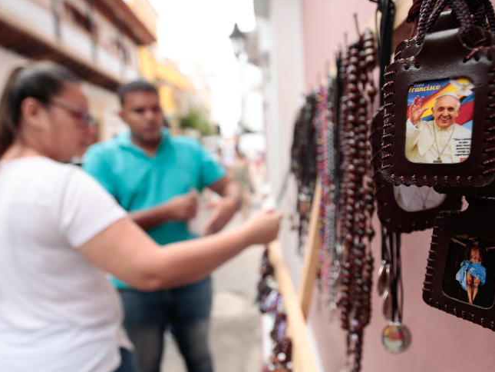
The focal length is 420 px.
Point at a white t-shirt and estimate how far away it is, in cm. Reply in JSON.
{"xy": [43, 288], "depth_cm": 95.6}
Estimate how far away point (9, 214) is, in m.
0.903
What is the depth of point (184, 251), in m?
0.955
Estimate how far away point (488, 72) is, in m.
0.417
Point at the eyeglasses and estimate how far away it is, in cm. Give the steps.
Position in the image: (76, 113)
Edges: (48, 101), (96, 123)
Size in pixels = √((96 − 48)² + (123 − 101)²) = 53 px
Actual size ≈ 13.7 cm
Depth = focal length × actual size / size in pixels = 420 × 13.7 / 53 = 108.6 cm
